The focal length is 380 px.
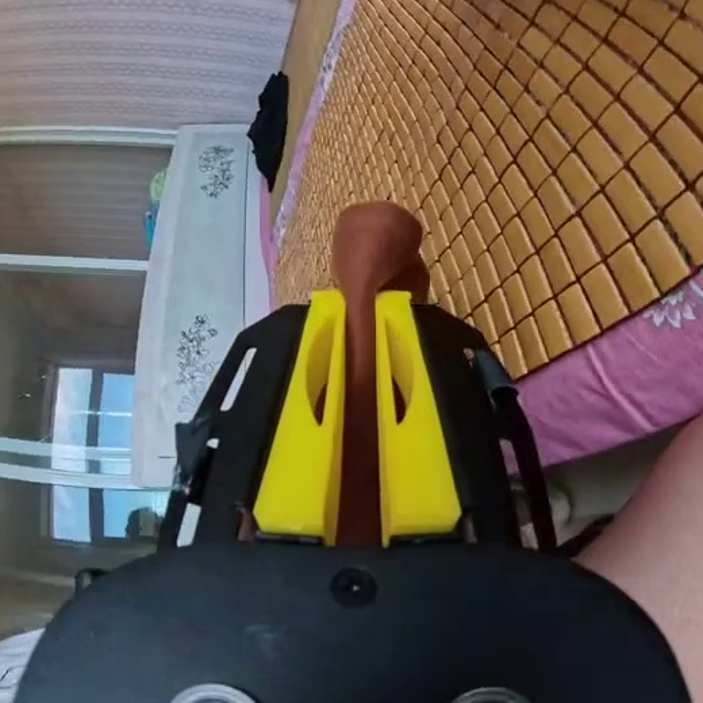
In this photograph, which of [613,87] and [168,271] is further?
[168,271]

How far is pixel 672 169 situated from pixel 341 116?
2.337ft

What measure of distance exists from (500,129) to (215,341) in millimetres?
1407

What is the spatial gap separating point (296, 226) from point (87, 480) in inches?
48.13

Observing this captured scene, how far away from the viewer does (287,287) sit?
1226mm

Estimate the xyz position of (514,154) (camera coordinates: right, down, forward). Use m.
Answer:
(0.136, -0.158, 0.268)

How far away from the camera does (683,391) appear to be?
178 millimetres

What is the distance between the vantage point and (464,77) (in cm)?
31.4

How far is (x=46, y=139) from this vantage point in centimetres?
163.6

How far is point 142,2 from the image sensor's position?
1.134 metres

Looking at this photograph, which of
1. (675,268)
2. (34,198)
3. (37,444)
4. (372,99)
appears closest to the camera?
(675,268)

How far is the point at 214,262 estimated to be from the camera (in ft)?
5.289

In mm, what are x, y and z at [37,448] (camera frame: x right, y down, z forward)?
(-1229, 432, 1192)

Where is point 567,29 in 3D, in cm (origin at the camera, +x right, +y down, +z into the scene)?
(16.4, -23.1, 18.6)

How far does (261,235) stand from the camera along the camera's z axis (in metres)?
1.698

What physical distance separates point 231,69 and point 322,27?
1.056 m

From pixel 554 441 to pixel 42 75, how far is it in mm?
2651

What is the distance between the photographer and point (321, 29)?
0.875 meters

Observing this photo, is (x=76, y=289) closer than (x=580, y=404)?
No

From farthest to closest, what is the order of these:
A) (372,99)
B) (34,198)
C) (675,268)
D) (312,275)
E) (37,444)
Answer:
(34,198) → (37,444) → (312,275) → (372,99) → (675,268)

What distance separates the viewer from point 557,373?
0.252 meters

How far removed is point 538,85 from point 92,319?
1.927m

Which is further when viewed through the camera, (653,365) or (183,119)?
(183,119)
